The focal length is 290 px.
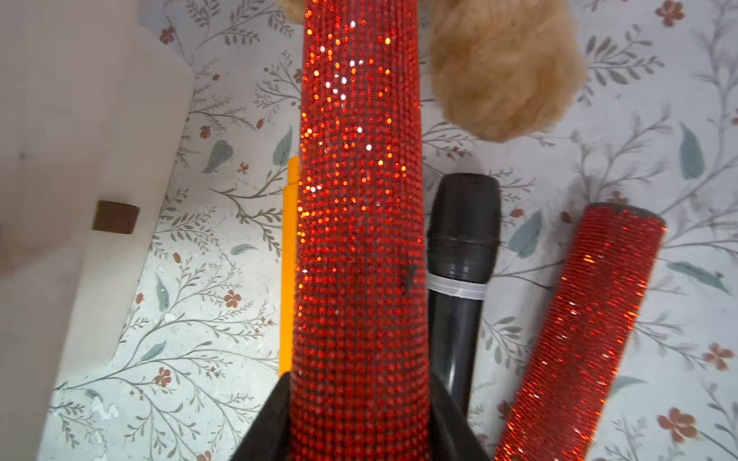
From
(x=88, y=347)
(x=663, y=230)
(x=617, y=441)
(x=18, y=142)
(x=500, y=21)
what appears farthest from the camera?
(x=88, y=347)

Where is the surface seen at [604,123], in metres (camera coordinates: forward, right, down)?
(0.206, 0.162, -0.069)

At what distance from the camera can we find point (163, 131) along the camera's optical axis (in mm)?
240

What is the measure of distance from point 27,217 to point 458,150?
0.729 ft

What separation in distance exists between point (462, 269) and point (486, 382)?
87 mm

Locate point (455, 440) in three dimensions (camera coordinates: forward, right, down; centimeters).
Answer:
(6.9, 2.0, 4.5)

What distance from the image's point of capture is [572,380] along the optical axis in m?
0.17

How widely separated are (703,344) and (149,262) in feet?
1.34

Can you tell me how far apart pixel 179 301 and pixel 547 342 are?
0.28 metres

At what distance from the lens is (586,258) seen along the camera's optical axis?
0.584 feet

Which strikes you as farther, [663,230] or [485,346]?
[485,346]

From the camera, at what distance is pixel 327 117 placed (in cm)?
8.0

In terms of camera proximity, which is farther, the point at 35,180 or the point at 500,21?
the point at 500,21

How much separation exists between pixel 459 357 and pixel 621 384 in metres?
0.11

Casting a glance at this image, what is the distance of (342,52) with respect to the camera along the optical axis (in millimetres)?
81

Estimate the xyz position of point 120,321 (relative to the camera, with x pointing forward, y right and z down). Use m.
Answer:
(0.251, -0.219, 0.074)

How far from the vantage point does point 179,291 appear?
0.25 meters

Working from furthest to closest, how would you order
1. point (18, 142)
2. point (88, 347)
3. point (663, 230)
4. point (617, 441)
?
point (88, 347) > point (617, 441) > point (663, 230) > point (18, 142)

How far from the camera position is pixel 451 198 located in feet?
0.60

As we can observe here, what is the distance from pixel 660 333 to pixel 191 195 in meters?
0.36

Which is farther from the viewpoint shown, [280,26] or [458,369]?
[280,26]

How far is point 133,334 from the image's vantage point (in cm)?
25.2

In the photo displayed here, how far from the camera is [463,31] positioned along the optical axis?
0.14m
